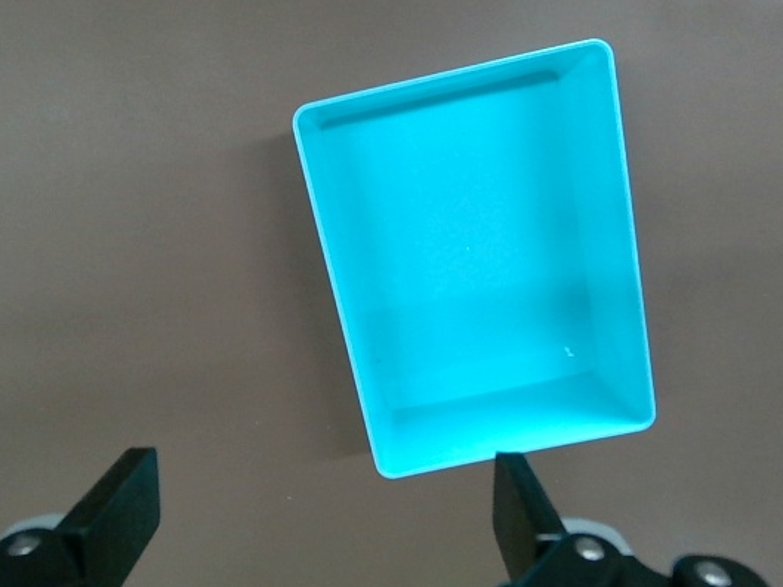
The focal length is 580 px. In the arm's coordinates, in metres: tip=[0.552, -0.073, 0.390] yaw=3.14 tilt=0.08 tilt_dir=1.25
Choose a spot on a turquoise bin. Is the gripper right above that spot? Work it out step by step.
Turquoise bin: pixel (472, 201)
Spot straight below the gripper: (364, 240)
Offset right in the image ≈ 0.102 m
Offset up in the image ≈ 0.036 m
Image right, in the arm's axes = (cos(yaw), sin(yaw)) = (cos(3.14), sin(3.14)) = (-1.000, 0.002)
Image up, in the arm's axes = (-sin(yaw), cos(yaw)) = (-0.002, -1.000)
Move = offset right · image right + offset up · image up = 0.102 · (-1.000, 0.002) + 0.036 · (-0.002, -1.000) = (-0.102, -0.036) m
New position = tip + move = (0.552, -0.073) + (-0.102, -0.036) = (0.450, -0.109) m
Distance to move = √((-0.102)² + (-0.036)²) = 0.108 m
Lined up (within 0.02 m)? 0.108 ≥ 0.02, so no
